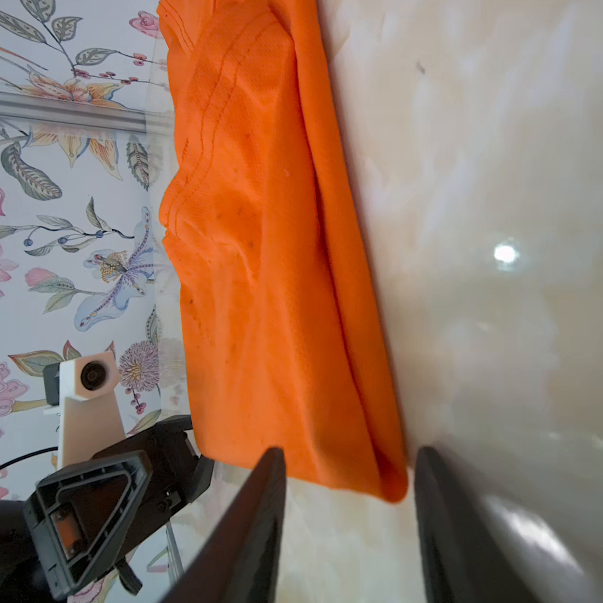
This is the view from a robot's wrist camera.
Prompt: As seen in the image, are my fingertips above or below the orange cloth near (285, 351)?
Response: below

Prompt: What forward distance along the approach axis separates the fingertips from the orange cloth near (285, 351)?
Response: ~1.3 inches

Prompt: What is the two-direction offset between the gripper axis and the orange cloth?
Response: left 0.9 inches, then up 0.4 inches

